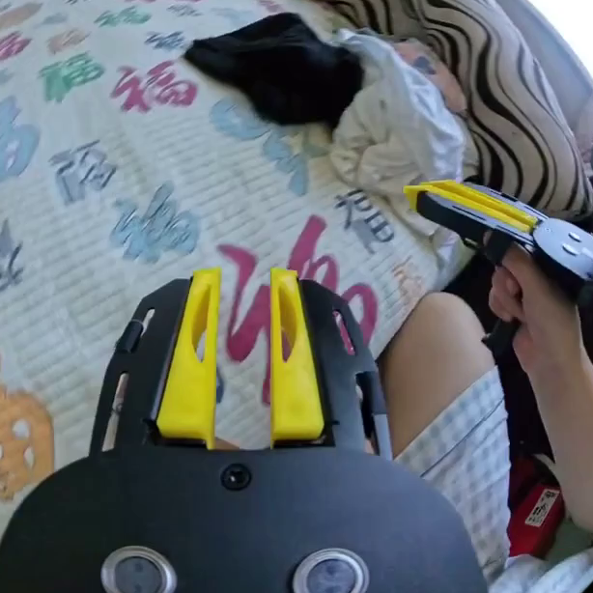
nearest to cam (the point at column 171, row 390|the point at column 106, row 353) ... The point at column 171, row 390.
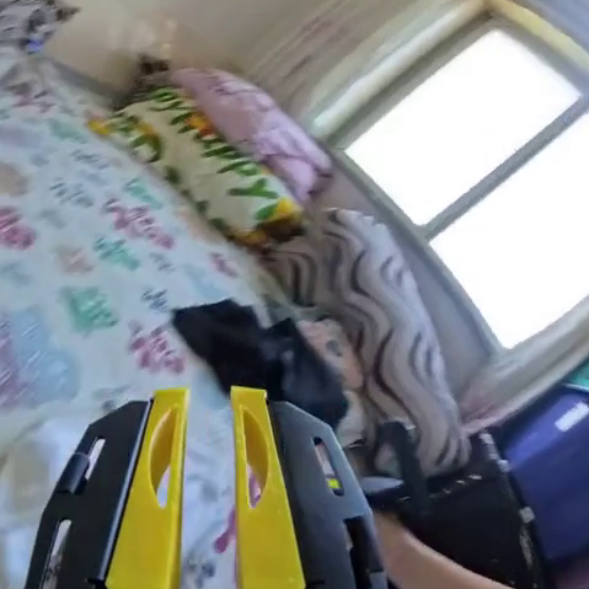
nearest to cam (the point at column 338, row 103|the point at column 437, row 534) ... The point at column 437, row 534.
